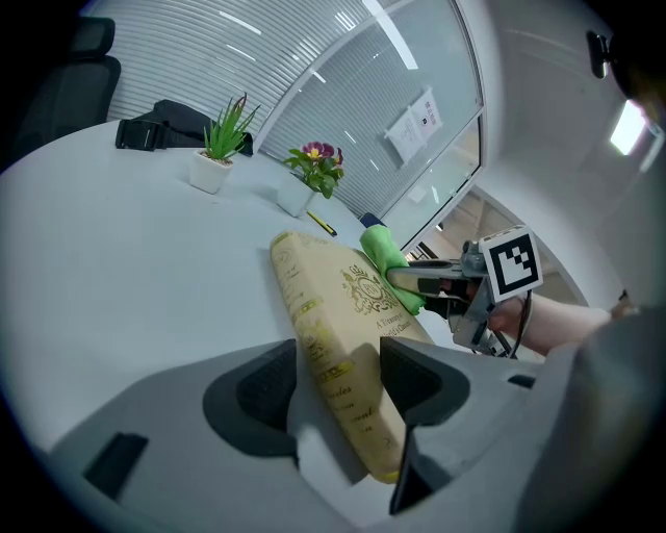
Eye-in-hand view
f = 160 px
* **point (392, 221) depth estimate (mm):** 1555
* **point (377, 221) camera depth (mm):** 1074
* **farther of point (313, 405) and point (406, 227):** point (406, 227)
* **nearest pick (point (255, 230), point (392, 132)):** point (255, 230)
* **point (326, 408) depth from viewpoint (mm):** 88
